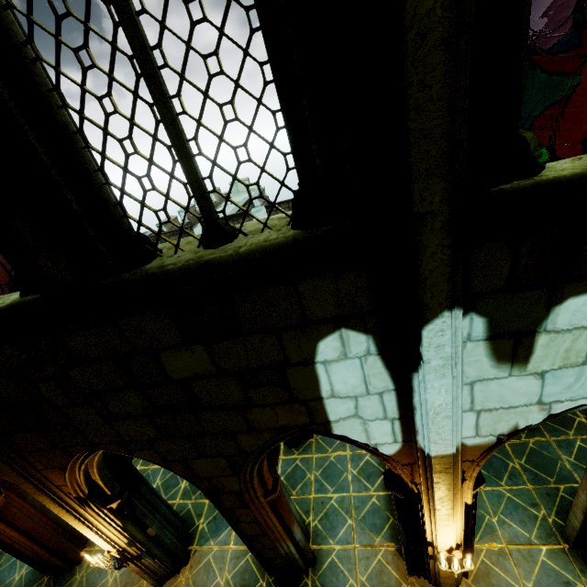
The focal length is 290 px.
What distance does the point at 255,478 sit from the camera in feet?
13.9

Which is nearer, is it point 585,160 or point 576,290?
point 585,160

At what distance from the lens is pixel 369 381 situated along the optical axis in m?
2.95

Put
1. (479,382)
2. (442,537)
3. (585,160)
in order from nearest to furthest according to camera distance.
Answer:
(585,160) → (479,382) → (442,537)

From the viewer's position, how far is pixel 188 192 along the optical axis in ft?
7.95

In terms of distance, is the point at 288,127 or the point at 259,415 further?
the point at 259,415

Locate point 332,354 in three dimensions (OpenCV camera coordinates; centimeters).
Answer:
(37, 58, 281)

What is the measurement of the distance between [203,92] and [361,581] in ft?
26.7

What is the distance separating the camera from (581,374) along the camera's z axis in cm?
268

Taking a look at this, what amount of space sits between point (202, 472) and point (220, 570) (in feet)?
14.1

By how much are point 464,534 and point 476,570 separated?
1749 mm

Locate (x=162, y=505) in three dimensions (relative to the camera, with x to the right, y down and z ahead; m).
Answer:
(-2.90, 4.72, 6.52)

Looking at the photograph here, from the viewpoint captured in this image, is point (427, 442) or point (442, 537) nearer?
point (427, 442)

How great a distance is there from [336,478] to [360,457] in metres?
0.84

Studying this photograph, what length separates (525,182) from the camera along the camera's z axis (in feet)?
6.21

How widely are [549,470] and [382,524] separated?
151 inches

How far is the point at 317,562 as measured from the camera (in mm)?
6125

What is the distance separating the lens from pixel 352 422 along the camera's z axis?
10.8 ft

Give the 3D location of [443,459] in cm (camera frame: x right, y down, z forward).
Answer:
(166, 185, 326)

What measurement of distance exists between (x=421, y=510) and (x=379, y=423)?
1994 mm

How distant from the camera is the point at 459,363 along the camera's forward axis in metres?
2.69

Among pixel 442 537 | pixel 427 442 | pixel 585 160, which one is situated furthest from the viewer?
pixel 442 537

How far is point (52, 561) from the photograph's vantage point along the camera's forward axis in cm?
692
